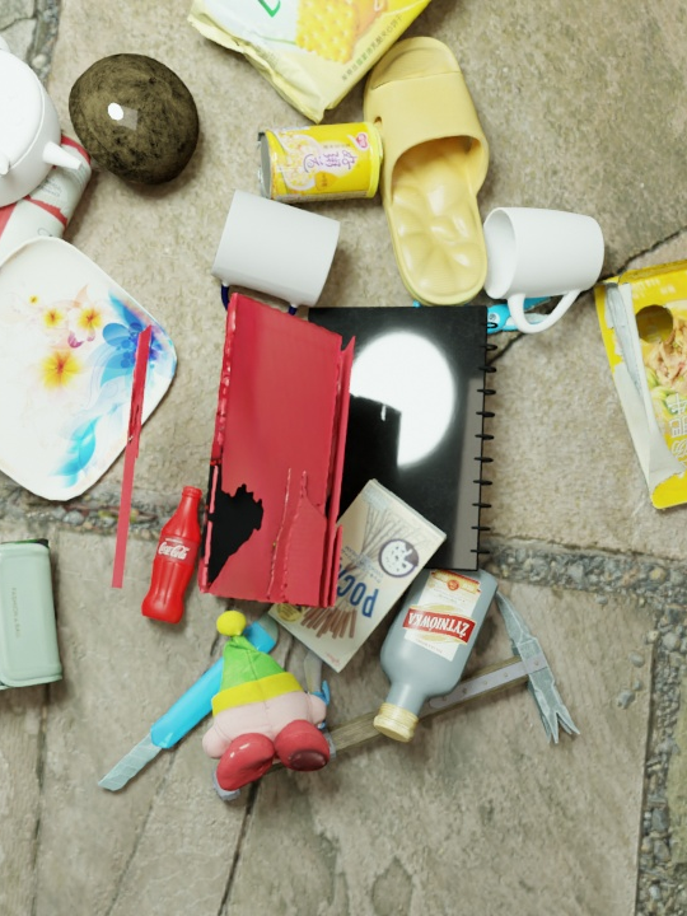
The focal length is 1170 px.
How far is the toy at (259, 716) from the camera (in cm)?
98.2
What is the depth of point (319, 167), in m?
1.021
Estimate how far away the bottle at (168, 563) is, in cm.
101.8
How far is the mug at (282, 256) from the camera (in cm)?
104.1
